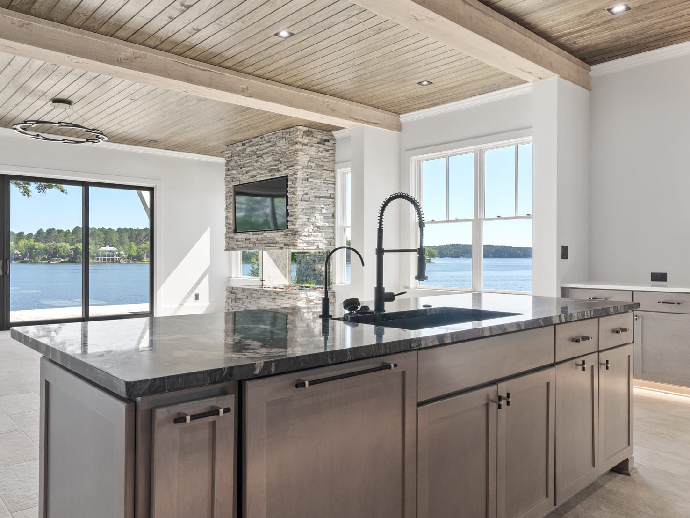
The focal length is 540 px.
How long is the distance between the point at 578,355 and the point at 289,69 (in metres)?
3.76

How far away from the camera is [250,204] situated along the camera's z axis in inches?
307

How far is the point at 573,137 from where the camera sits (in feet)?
16.4

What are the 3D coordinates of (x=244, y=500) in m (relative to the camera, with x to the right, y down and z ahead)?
(-0.23, 0.54, 1.23)

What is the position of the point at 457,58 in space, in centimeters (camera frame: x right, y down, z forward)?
(99, -177, 479)

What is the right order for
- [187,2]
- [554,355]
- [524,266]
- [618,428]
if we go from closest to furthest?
[554,355] → [618,428] → [187,2] → [524,266]

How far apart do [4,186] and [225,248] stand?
3170mm

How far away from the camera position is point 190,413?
1.14 meters

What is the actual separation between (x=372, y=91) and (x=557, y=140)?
78.1 inches

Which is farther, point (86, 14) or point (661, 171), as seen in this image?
point (661, 171)

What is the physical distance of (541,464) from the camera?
7.15 ft

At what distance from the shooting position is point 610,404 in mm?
2664

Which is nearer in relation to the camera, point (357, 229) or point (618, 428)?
point (618, 428)

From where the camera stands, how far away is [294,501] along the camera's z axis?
1332 millimetres

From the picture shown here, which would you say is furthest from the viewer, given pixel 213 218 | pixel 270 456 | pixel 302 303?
pixel 213 218

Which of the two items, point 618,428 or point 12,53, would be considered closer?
point 618,428

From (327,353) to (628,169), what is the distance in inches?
181

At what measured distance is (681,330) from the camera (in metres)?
4.30

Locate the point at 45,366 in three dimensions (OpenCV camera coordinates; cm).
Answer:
(-84, 30, 150)

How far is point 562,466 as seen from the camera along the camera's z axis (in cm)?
231

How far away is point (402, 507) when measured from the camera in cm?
160

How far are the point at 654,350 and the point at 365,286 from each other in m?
2.99

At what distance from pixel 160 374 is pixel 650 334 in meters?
4.37
